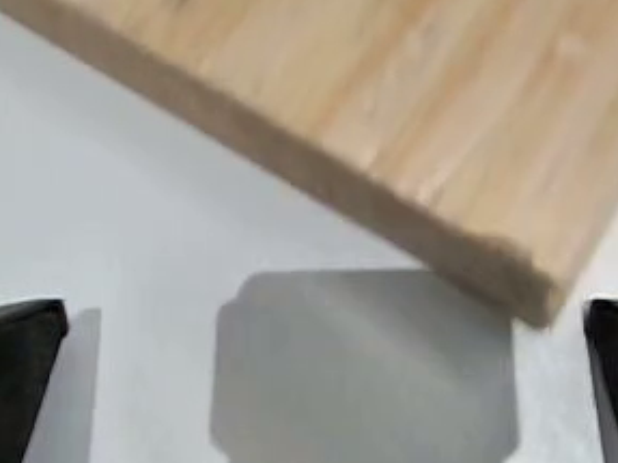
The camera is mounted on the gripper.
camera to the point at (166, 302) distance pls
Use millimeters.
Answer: The camera is 112 mm from the point at (166, 302).
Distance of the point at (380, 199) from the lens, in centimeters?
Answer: It's 9.4 cm away.
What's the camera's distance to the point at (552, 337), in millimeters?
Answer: About 102 mm.
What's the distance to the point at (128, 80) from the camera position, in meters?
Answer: The depth is 0.121 m.
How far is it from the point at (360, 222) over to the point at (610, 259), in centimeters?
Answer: Straight line: 4.0 cm.
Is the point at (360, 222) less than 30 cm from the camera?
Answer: yes
